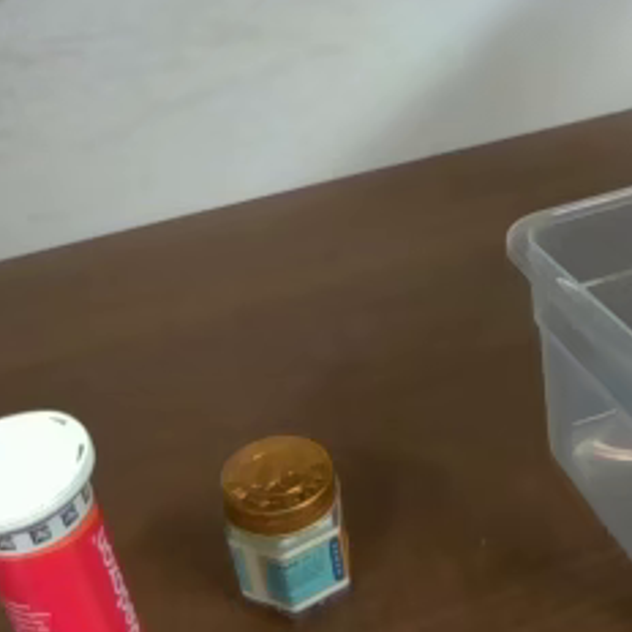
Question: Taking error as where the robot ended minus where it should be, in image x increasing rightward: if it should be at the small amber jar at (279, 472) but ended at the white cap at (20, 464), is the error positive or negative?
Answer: negative

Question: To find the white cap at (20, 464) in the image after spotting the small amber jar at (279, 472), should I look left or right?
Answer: left

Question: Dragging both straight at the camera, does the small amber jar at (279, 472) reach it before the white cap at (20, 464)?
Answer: no

